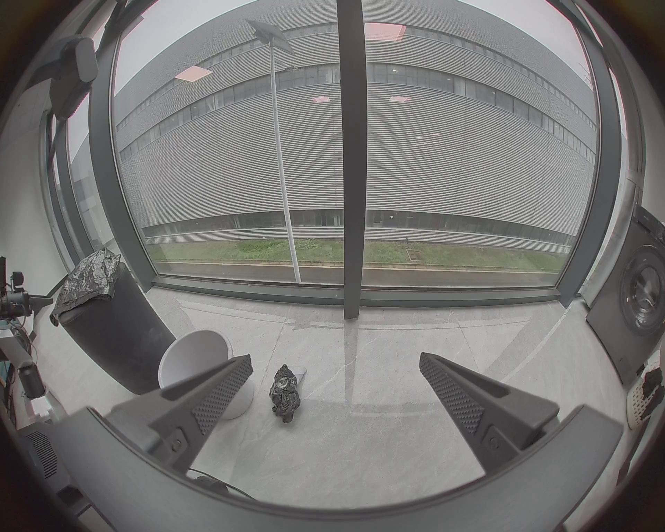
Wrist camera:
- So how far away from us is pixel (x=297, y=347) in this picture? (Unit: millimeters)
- 655 millimeters
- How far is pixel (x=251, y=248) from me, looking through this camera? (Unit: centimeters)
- 81.0 centimeters
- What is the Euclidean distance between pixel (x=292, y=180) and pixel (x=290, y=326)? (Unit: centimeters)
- 59.1 centimeters
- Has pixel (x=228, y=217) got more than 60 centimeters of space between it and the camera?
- Yes
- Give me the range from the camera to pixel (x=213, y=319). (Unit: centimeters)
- 77.3 centimeters
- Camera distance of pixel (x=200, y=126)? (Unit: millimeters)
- 509 millimeters
